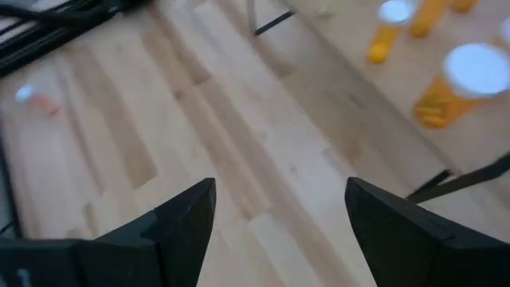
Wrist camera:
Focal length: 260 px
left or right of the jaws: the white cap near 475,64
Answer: right
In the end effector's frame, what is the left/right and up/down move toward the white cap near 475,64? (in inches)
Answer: right: 6.1 inches; up: 1.8 inches
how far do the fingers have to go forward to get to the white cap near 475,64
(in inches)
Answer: 4.2 inches
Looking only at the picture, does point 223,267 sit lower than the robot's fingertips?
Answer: yes
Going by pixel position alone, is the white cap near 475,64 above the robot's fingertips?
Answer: yes
